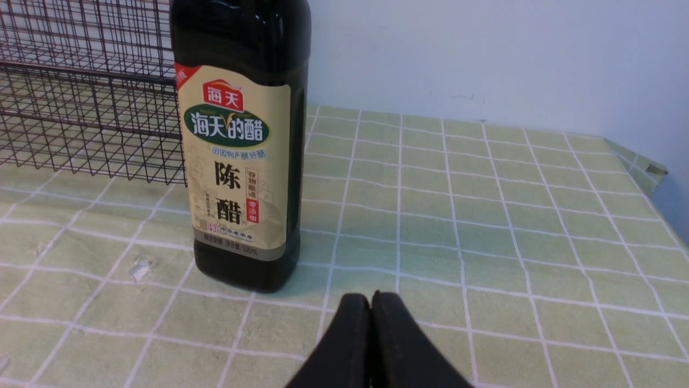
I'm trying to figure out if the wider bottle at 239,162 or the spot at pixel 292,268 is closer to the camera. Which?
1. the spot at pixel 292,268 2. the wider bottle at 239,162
2. the wider bottle at 239,162
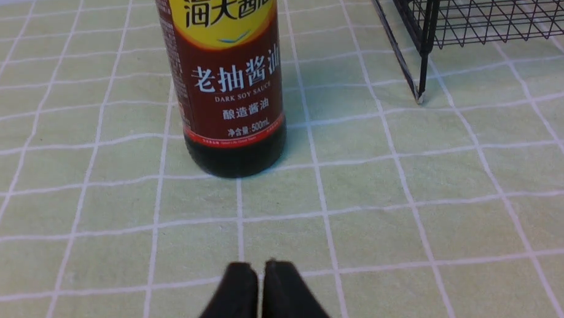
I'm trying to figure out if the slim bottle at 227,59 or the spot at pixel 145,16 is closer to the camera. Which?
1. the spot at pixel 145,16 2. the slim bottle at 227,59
2. the slim bottle at 227,59
